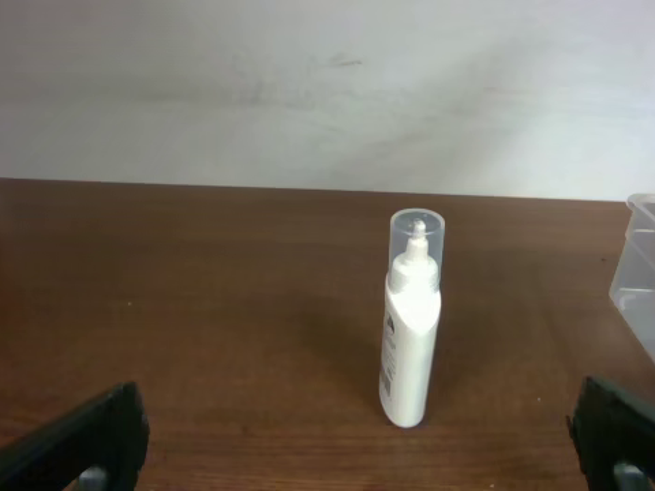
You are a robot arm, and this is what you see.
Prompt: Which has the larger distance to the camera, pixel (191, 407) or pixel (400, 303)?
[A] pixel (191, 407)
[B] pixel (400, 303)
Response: [A] pixel (191, 407)

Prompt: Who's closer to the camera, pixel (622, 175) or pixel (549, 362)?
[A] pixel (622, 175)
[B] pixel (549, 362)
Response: [B] pixel (549, 362)

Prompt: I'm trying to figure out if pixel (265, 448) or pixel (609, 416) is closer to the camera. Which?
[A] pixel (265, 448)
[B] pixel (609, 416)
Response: [B] pixel (609, 416)

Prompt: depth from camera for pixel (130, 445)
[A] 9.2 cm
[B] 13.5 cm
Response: [A] 9.2 cm

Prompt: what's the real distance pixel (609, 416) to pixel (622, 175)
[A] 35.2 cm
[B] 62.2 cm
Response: [B] 62.2 cm

